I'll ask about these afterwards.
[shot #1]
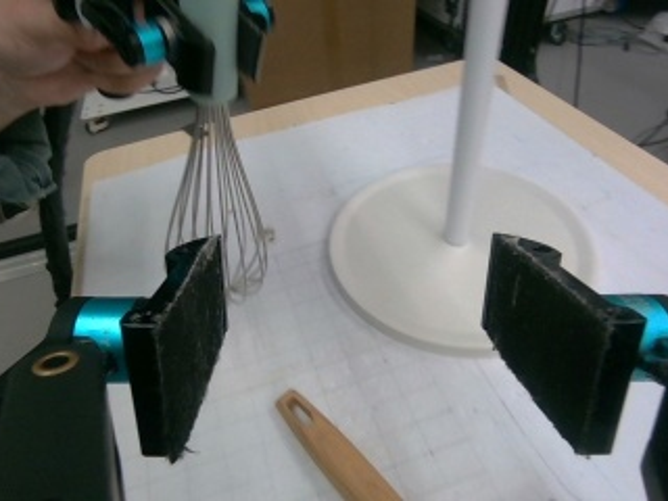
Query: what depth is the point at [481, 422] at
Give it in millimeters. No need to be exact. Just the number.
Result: 279
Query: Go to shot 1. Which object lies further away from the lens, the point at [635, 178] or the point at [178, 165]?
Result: point at [178, 165]
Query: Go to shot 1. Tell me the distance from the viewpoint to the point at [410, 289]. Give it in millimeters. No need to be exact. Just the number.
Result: 345
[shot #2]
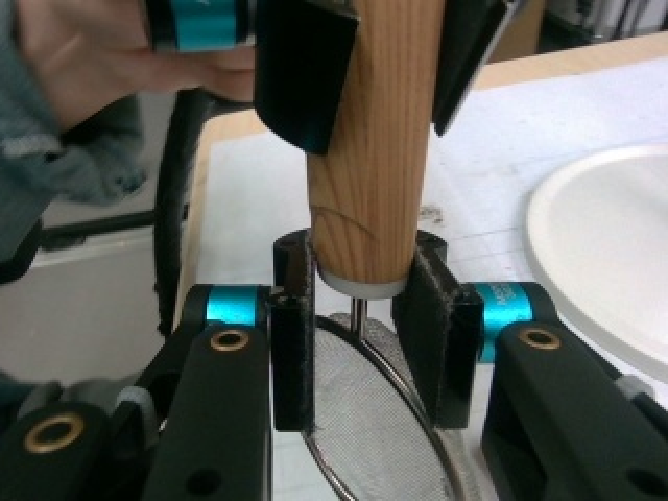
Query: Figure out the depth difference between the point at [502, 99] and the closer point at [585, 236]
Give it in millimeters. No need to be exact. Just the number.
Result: 168
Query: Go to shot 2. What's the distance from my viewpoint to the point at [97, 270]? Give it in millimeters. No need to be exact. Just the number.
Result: 1308
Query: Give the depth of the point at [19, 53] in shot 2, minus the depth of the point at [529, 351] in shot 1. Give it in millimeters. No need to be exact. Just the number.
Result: 87
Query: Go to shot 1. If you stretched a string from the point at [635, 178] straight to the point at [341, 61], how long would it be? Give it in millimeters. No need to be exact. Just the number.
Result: 1622
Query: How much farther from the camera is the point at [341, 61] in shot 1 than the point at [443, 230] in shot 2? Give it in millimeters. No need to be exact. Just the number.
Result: 1565
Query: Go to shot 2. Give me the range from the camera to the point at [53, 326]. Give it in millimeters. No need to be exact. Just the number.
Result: 1163
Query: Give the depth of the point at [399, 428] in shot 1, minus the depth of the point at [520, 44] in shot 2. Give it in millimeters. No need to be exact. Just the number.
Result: -1503
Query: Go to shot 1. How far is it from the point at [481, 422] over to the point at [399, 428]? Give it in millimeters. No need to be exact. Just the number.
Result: 49
